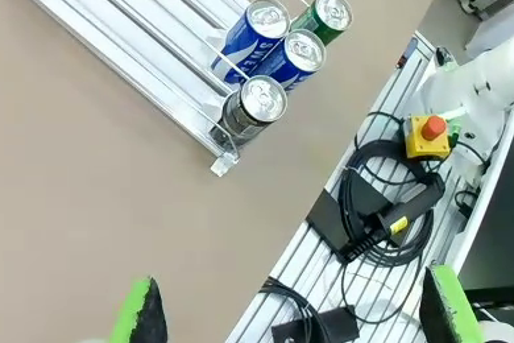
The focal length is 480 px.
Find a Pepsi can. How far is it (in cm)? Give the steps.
Location: (299, 56)
Edges: (277, 47), (307, 77)
Span in the image = √((307 − 277)² + (77 − 47)²) = 42 px
True span ≈ 4.6 cm
Depth = focal length × true span / span in the image = 480 × 4.6 / 42 = 52.6 cm
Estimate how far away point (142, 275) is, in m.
0.526
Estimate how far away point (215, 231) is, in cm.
57.3
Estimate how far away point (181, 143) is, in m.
0.584
